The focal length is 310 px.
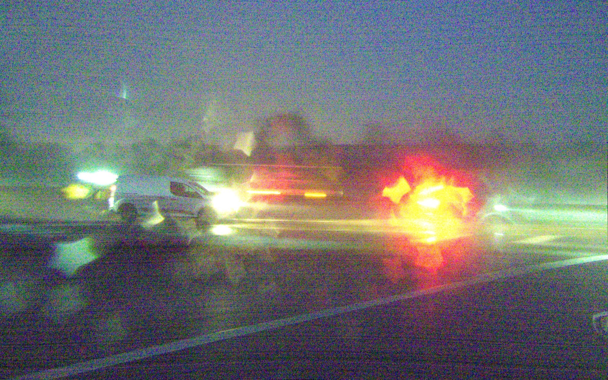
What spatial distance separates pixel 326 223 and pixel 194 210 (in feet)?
18.6

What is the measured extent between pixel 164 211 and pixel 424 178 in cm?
5188

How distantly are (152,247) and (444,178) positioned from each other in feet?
185

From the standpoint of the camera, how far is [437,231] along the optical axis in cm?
1073

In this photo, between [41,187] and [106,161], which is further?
[41,187]

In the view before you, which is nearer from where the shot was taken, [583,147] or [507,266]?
[507,266]

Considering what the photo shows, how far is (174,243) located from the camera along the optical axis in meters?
7.06

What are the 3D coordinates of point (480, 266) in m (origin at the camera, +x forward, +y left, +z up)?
(5.97, -3.34, -1.36)

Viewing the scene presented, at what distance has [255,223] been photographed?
1171cm

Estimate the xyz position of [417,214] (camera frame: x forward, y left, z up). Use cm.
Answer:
(1744, -624, -117)

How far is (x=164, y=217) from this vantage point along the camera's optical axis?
40.1 ft

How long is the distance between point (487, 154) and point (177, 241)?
204 feet

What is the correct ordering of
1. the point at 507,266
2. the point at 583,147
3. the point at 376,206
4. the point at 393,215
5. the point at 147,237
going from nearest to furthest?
the point at 507,266 → the point at 147,237 → the point at 393,215 → the point at 376,206 → the point at 583,147

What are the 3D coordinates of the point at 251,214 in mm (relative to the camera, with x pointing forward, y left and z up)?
(16365, 2871, -1109)

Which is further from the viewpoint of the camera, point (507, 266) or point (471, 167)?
point (471, 167)

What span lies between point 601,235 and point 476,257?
9.43 metres

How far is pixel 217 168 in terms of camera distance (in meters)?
35.7

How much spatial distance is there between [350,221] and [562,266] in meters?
8.49

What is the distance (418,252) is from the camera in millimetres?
7097

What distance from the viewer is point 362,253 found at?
281 inches

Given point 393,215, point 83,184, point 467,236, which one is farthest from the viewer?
point 393,215

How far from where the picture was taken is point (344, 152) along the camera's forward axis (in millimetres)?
68065

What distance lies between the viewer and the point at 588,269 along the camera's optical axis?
5.95 m
